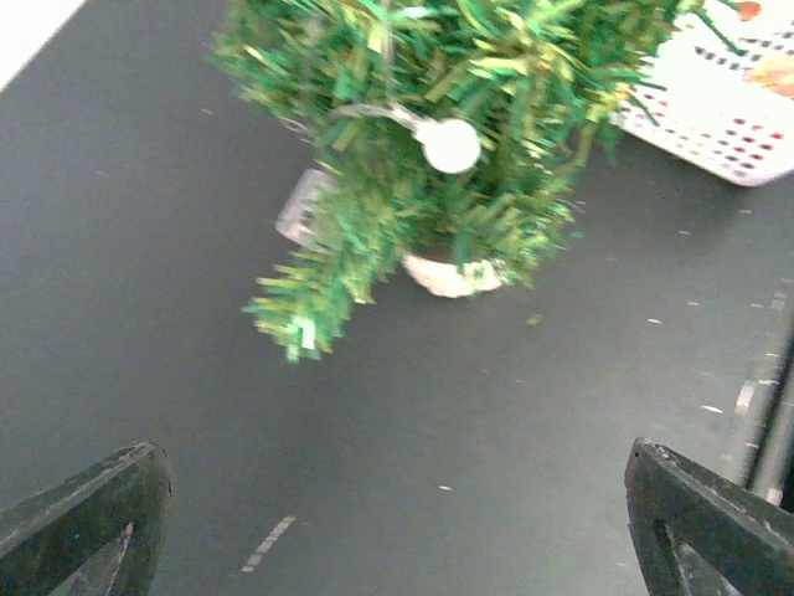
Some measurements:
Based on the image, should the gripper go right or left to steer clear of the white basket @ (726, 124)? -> left
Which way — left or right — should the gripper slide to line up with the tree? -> right
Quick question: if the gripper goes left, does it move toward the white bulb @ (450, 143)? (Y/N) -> N
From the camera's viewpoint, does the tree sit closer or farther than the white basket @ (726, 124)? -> closer
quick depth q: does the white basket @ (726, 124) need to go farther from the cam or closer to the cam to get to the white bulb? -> closer
